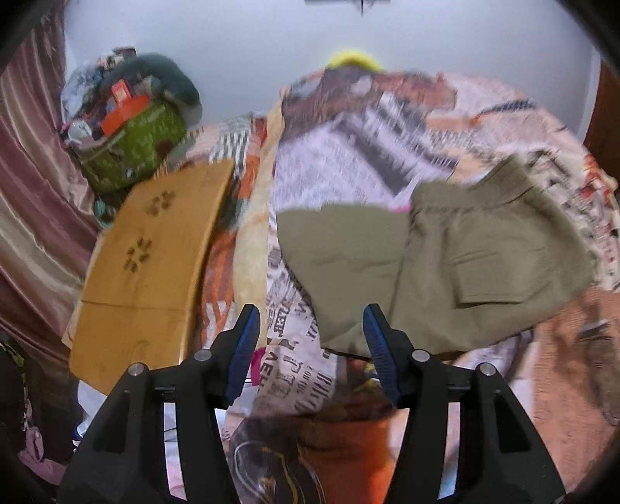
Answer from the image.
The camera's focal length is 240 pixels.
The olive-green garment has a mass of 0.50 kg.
How far off is the spot at x=217, y=201 from whoever took this picture?

40.8cm

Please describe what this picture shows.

An open black gripper with blue pads faces a bed with a patterned printed cover, where an olive-green garment lies near a tan board and a pile of colourful items.

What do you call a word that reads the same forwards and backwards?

A palindrome

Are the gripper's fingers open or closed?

Open

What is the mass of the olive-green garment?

0.50 kg

Compared to the olive-green cotton pants @ x=446, y=264, how much farther from the lens is the spot at x=154, y=292?

11.2cm

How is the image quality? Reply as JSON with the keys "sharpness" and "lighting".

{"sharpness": "somewhat soft", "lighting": "bright enough to see clearly"}

